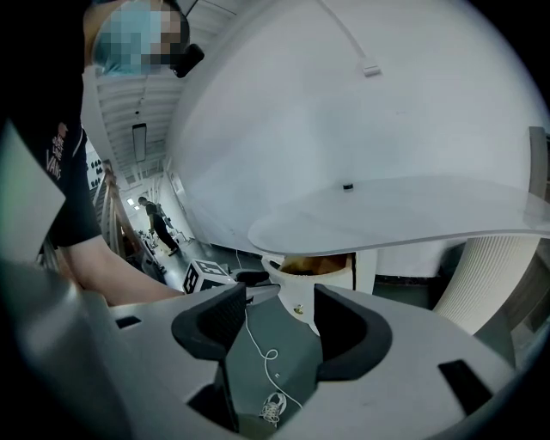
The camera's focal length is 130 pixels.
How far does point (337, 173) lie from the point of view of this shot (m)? approx. 0.680 metres
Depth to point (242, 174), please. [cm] approx. 112.3 centimetres
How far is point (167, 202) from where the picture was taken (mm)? approx. 3768 millimetres
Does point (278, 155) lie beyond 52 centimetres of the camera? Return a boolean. true
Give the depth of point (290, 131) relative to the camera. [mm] approx. 724 millimetres
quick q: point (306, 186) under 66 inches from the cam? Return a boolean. true
